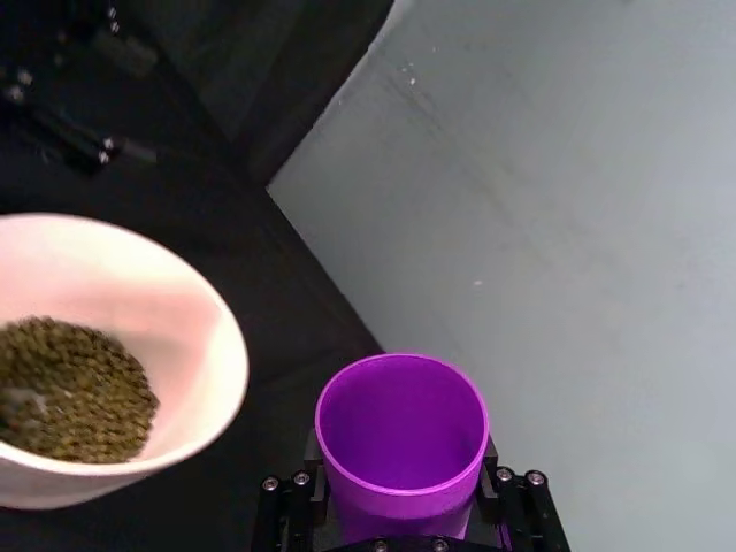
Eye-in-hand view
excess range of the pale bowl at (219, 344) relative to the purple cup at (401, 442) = 0.08m.
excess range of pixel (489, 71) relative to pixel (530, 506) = 0.57m.
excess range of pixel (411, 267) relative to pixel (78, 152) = 0.55m.
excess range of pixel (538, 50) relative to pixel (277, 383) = 0.31m.
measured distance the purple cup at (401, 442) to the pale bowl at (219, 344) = 0.13m.
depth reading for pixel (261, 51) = 0.75m.
